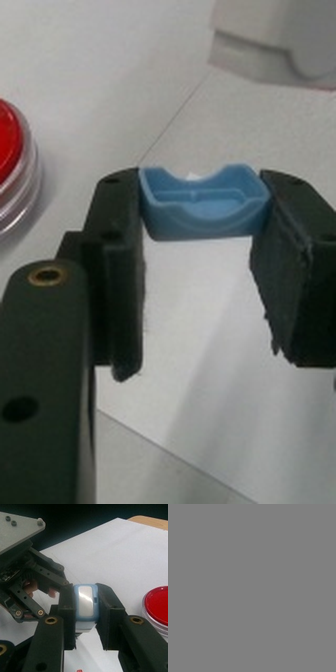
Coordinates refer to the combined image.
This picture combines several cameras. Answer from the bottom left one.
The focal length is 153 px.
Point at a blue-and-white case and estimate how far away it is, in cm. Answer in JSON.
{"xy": [85, 605], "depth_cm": 8.9}
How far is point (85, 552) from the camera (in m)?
0.43
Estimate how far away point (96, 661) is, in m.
0.20
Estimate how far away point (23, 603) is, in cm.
15.6
